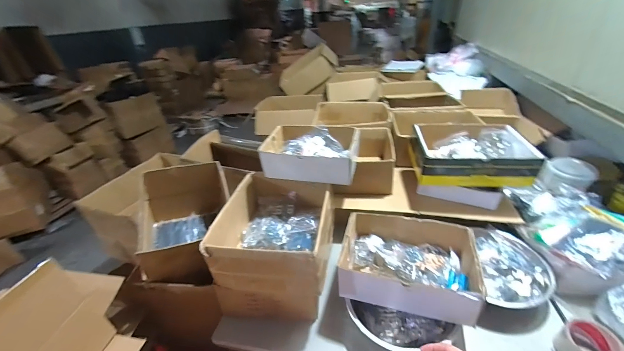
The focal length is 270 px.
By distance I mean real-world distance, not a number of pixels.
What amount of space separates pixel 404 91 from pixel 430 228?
1233mm

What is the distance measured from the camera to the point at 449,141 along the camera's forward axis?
0.90 metres

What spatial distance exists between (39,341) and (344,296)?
58.3cm

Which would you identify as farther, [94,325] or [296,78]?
[296,78]

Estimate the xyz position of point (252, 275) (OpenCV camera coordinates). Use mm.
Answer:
(-128, 213, 579)

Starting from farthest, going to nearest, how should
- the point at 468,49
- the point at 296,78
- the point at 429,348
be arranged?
the point at 296,78
the point at 468,49
the point at 429,348

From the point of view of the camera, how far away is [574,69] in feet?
3.00

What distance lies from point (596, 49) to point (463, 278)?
2.744ft

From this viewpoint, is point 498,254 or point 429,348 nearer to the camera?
point 429,348

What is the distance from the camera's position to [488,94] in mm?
1357

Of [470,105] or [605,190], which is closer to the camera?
[605,190]

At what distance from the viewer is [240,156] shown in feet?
4.08

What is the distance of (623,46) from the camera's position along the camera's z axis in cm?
73.5

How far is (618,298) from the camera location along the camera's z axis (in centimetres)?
58.2

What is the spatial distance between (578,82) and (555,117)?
0.15 meters

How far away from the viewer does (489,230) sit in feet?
2.54

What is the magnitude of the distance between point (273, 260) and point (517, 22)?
87.91 inches

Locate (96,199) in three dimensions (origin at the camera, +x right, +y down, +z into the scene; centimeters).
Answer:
(-95.2, 10.5, 119.7)

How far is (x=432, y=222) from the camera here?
68.5 centimetres

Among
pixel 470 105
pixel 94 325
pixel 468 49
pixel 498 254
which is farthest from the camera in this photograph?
pixel 468 49

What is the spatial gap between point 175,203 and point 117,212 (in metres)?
0.58

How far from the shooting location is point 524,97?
120.9 cm

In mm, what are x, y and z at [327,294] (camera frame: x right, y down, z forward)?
(41, 307, 701)
